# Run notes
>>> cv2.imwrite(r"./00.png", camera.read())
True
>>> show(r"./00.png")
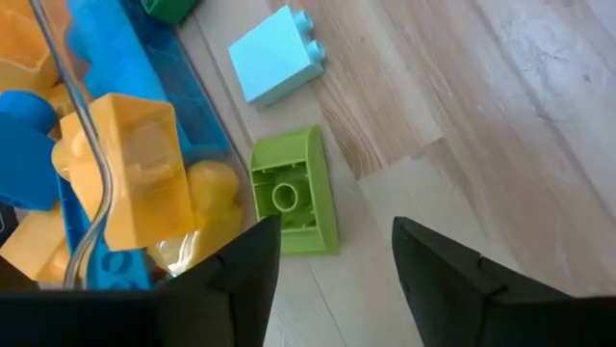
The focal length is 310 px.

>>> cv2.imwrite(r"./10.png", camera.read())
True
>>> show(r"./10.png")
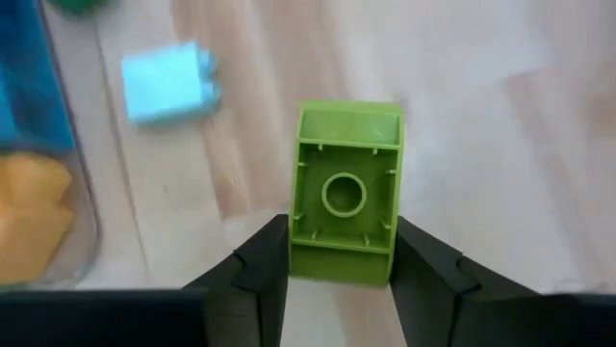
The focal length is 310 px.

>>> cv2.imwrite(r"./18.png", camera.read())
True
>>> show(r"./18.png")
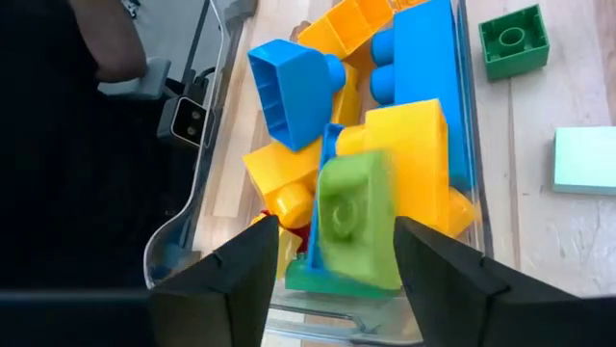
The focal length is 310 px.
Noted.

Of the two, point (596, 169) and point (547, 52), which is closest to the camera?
Point (596, 169)

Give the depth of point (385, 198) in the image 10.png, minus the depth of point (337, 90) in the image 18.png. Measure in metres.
-0.106 meters

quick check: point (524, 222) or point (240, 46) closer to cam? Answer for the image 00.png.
Point (524, 222)

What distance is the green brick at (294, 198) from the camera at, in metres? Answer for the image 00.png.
0.145 meters

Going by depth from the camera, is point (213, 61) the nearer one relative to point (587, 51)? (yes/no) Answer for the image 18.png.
No

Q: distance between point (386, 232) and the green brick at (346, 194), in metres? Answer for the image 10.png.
0.016 meters

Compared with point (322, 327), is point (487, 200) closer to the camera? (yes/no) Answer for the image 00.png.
Yes

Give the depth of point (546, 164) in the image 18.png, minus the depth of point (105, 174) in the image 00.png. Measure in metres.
0.053 meters

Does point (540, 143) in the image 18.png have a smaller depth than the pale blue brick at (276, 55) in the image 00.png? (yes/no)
No

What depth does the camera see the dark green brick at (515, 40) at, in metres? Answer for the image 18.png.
0.195 meters

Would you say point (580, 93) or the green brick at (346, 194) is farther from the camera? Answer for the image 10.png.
Point (580, 93)

